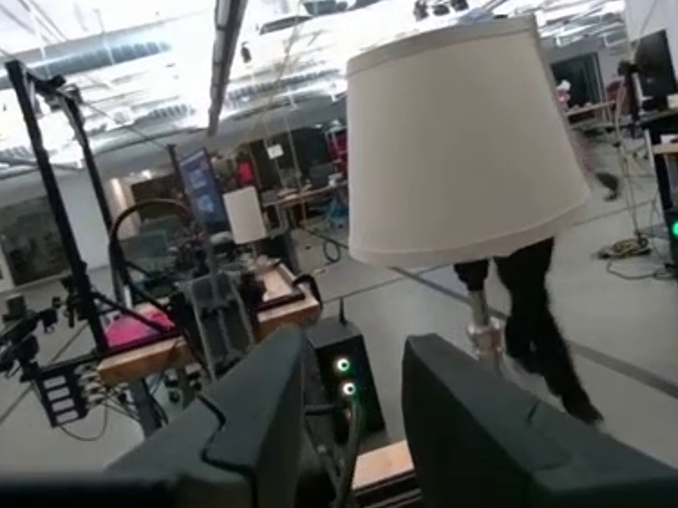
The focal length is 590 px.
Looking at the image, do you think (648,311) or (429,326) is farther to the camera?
(429,326)

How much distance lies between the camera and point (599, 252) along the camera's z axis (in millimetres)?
4755

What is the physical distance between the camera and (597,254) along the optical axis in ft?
15.503

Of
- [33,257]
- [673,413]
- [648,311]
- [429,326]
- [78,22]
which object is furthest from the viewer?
[33,257]

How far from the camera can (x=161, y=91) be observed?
5.157m

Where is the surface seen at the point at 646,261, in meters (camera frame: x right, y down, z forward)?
(2.150, 0.049, 4.241)

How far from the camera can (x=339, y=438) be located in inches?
15.45

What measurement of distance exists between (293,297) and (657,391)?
63.62 inches

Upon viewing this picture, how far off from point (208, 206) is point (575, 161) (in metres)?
2.882

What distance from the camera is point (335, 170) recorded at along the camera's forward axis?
18.659ft

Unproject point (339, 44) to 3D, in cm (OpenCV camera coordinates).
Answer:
(-0.8, -196.9, 548.9)

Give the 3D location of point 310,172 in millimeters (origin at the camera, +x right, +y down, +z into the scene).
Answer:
(-285, -778, 5592)

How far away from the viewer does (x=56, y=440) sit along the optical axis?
11.260 feet

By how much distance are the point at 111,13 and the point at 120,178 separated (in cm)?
144.1

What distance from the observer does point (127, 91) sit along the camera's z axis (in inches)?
200.30

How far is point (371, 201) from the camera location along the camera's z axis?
582mm

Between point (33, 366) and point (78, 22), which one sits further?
point (78, 22)

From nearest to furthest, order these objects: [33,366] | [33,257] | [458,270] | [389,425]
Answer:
[458,270] → [33,366] → [389,425] → [33,257]

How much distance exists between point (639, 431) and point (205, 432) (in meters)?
2.605

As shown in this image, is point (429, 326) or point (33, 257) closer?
point (429, 326)

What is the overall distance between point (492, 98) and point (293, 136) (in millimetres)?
5110

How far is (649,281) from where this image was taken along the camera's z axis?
386.6 centimetres

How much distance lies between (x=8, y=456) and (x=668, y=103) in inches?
181.62
